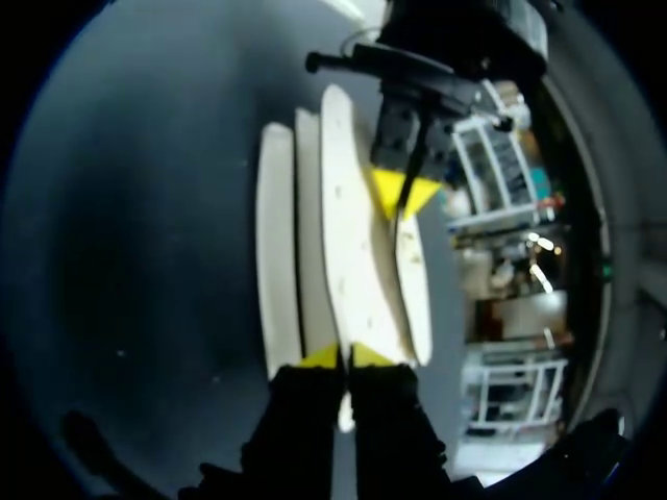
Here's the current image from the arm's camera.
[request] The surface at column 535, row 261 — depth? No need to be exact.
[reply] 108in.
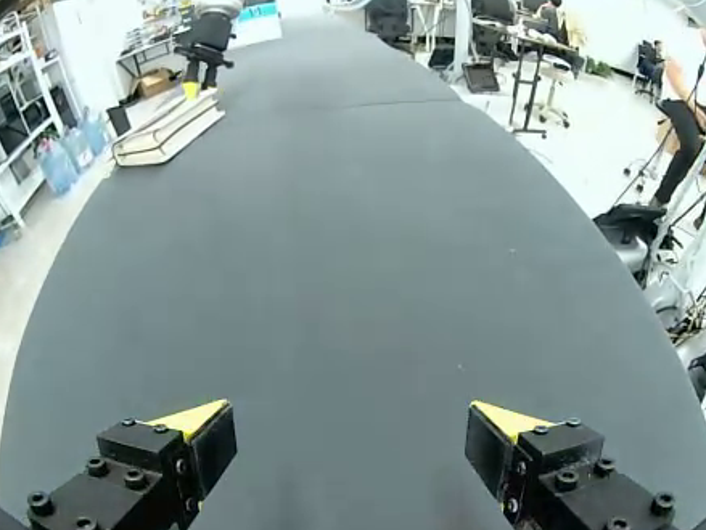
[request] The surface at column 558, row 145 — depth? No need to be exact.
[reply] 81in.
